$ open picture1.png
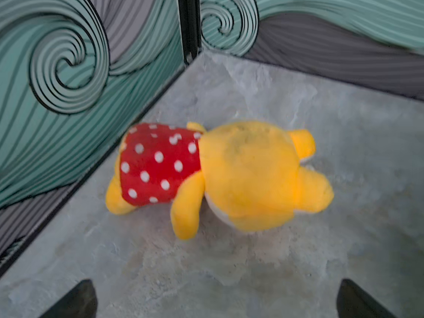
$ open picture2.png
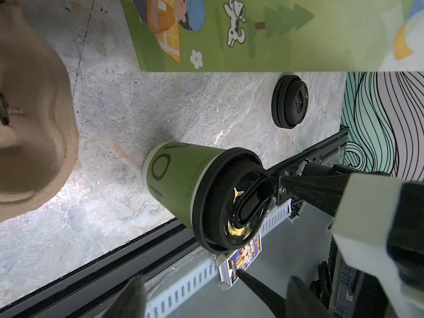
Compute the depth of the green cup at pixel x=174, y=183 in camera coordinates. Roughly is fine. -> about 22 centimetres
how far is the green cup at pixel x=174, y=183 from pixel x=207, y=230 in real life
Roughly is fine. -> about 5 centimetres
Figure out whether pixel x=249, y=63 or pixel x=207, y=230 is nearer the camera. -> pixel x=249, y=63
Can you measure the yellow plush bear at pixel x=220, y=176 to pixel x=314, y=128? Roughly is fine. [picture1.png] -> about 20 centimetres
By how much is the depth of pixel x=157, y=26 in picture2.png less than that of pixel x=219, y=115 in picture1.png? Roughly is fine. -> 16 centimetres
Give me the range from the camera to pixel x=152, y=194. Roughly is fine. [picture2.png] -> about 27 centimetres
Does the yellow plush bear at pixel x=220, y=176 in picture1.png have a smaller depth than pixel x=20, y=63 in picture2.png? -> no
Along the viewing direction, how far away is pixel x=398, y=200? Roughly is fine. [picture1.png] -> about 27 centimetres
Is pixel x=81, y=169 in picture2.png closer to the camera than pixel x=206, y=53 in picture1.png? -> yes
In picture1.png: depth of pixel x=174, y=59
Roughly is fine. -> about 49 centimetres
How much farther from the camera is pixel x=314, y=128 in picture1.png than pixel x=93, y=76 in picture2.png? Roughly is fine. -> 12 centimetres
